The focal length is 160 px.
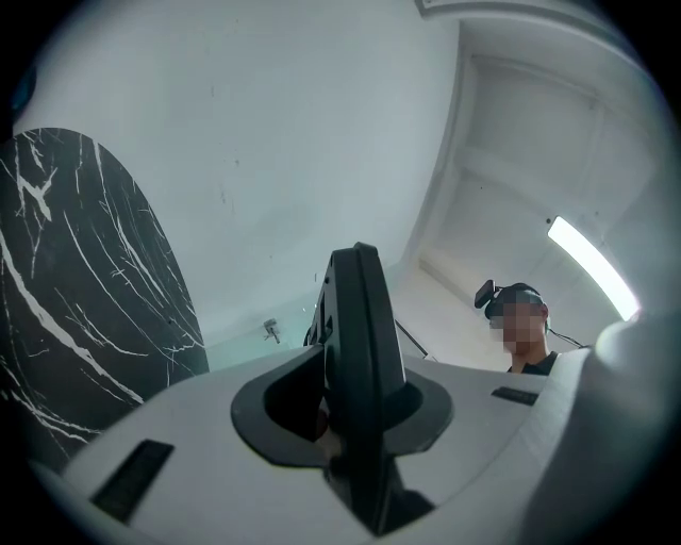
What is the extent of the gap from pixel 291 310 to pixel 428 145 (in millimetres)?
1666

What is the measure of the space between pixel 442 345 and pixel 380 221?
5.860ft

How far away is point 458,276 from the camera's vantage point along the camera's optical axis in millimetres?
2234

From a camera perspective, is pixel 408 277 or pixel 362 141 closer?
pixel 362 141

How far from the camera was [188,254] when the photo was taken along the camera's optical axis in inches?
21.47

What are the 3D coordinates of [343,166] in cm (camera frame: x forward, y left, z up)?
(74.0, -2.4, 53.0)

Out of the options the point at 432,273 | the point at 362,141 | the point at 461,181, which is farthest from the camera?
the point at 432,273

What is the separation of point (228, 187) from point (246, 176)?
0.084m

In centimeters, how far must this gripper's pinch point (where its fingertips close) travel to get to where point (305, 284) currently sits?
104.9

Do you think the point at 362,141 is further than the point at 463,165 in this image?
No

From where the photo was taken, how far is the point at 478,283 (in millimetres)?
1970

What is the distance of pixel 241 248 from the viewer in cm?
69.7

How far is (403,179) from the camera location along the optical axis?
3.408 feet

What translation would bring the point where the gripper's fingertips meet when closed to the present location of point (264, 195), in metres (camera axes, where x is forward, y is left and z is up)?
(0.510, 0.326, 0.375)

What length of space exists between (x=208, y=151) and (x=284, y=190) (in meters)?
0.346

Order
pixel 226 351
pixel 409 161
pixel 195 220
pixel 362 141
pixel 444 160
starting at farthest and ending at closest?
1. pixel 444 160
2. pixel 409 161
3. pixel 226 351
4. pixel 362 141
5. pixel 195 220

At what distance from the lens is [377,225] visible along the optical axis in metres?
1.188

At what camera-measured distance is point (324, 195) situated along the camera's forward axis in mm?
790

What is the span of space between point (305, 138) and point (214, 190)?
1.387 ft

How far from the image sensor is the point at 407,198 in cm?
119.8

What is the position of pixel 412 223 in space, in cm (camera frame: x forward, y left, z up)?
(149.2, -73.7, 47.1)

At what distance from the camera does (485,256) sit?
5.854 ft

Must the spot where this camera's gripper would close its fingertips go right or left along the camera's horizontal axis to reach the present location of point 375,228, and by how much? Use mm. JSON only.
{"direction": "right", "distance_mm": 273}

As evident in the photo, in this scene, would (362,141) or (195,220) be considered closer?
(195,220)

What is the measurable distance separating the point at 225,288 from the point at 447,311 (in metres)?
2.702

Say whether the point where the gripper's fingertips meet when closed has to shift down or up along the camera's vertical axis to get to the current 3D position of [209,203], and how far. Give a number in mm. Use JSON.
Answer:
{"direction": "up", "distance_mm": 310}

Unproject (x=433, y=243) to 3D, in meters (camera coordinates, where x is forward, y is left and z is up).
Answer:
(2.426, -1.577, 0.446)
